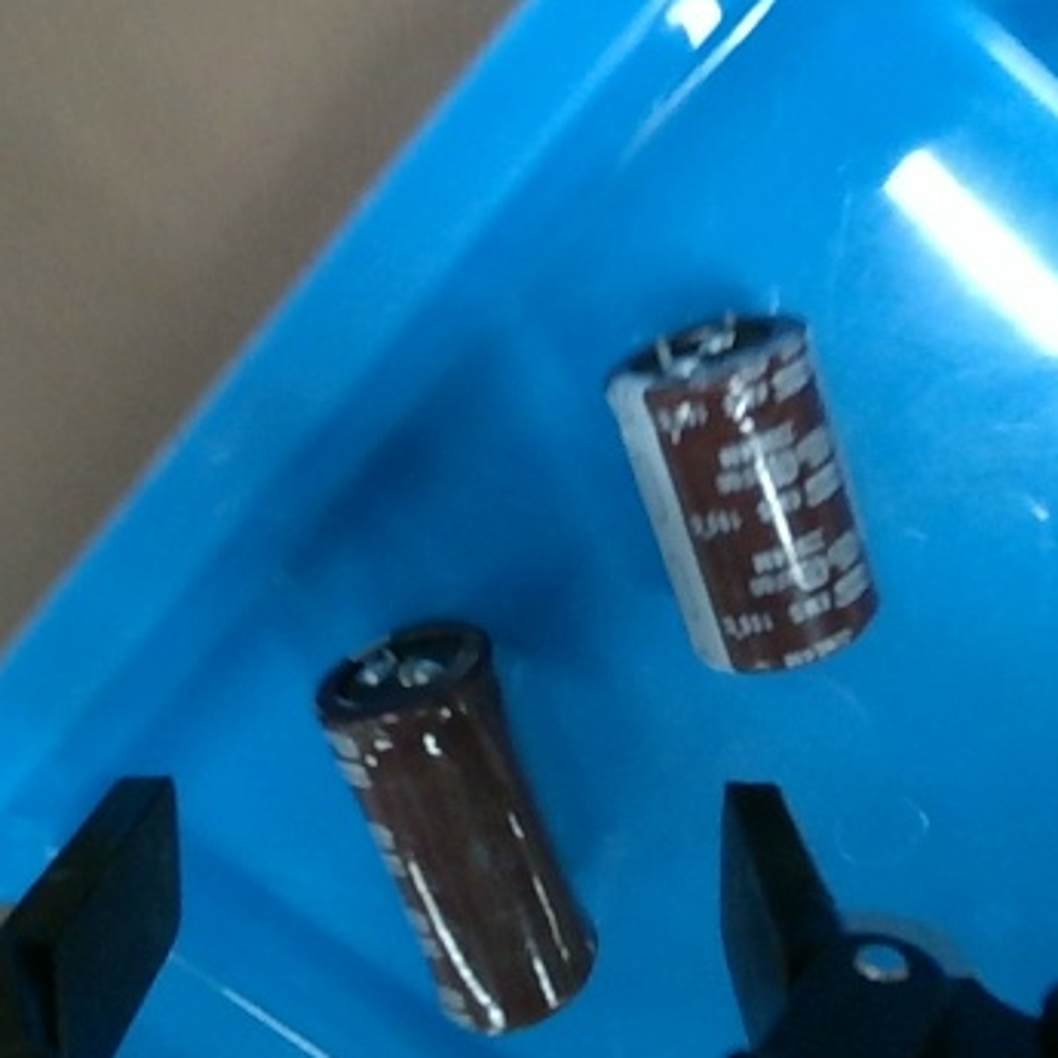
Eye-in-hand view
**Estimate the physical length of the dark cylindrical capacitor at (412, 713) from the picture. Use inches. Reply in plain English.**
The object referred to as the dark cylindrical capacitor at (412, 713) is roughly 2.6 inches long.

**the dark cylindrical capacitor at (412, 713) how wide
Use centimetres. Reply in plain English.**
The dark cylindrical capacitor at (412, 713) measures 2.4 centimetres across.

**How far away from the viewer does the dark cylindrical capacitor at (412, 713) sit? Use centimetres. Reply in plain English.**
From the lens, the dark cylindrical capacitor at (412, 713) is about 17.8 centimetres away.

